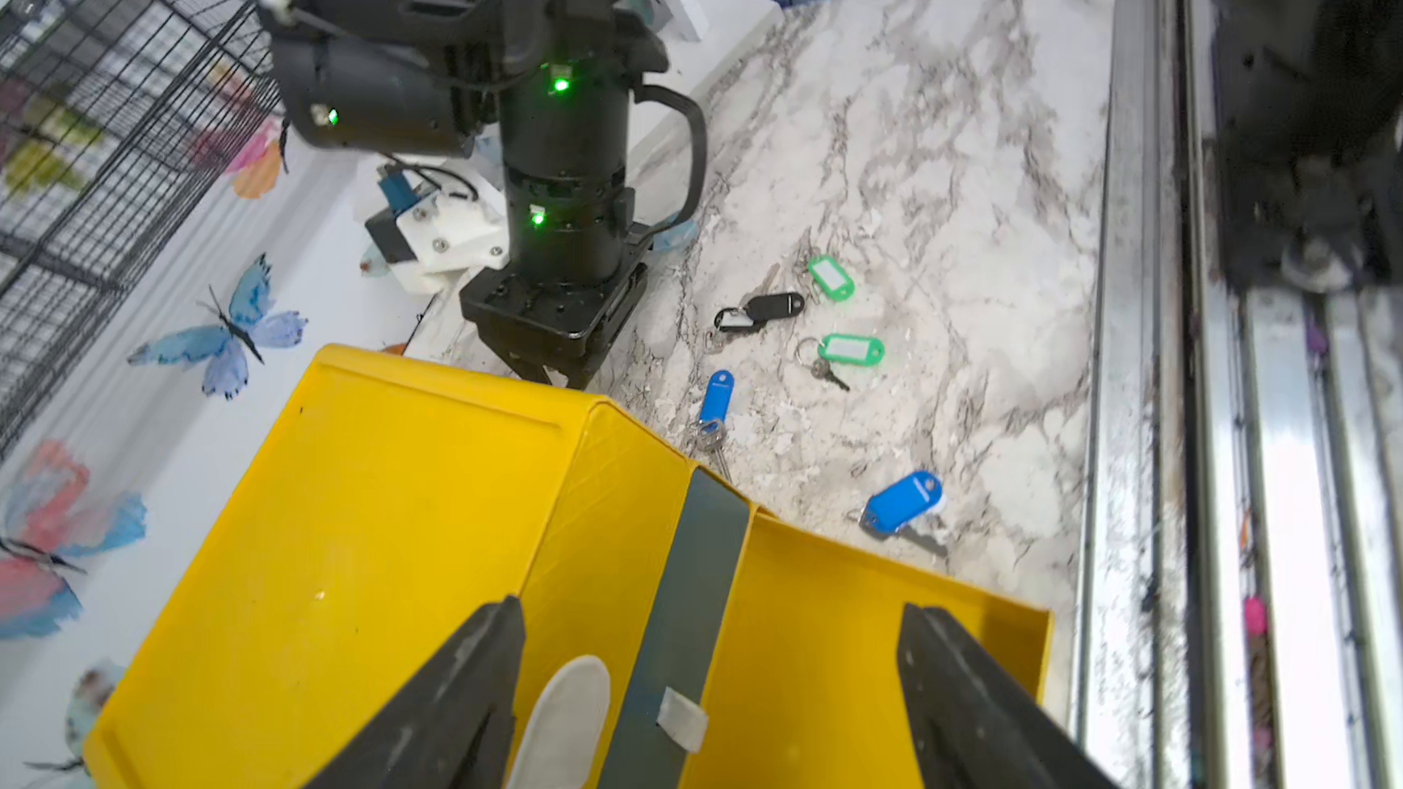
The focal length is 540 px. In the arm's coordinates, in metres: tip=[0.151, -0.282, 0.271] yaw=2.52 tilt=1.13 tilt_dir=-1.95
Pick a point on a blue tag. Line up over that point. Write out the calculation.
Blue tag: at (721, 385)
Spot straight below the gripper: (925, 685)
Offset right in the picture ≈ -0.110 m
Offset up in the picture ≈ 0.190 m
Picture right, in the arm's axes = (cos(yaw), sin(yaw)) = (cos(2.52), sin(2.52)) = (-0.813, 0.582)
Picture up, in the arm's axes = (-sin(yaw), cos(yaw)) = (-0.582, -0.813)
Move = offset right · picture right + offset up · picture up = -0.110 · (-0.813, 0.582) + 0.190 · (-0.582, -0.813) = (-0.021, -0.218) m
New position = tip + move = (0.151, -0.282) + (-0.021, -0.218) = (0.130, -0.500) m
Length of the move = √((-0.021)² + (-0.218)²) = 0.219 m
Lined up already (within 0.02 m)? 0.219 ≥ 0.02, so no
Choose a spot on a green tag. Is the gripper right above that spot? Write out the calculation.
Green tag: at (844, 348)
Spot straight below the gripper: (925, 685)
Offset right in the picture ≈ -0.012 m
Offset up in the picture ≈ 0.195 m
Picture right, in the arm's axes = (cos(yaw), sin(yaw)) = (cos(2.52), sin(2.52)) = (-0.813, 0.582)
Picture up, in the arm's axes = (-sin(yaw), cos(yaw)) = (-0.582, -0.813)
Move = offset right · picture right + offset up · picture up = -0.012 · (-0.813, 0.582) + 0.195 · (-0.582, -0.813) = (-0.104, -0.166) m
New position = tip + move = (0.151, -0.282) + (-0.104, -0.166) = (0.047, -0.448) m
Length of the move = √((-0.104)² + (-0.166)²) = 0.196 m
Lined up (within 0.02 m)? 0.196 ≥ 0.02, so no
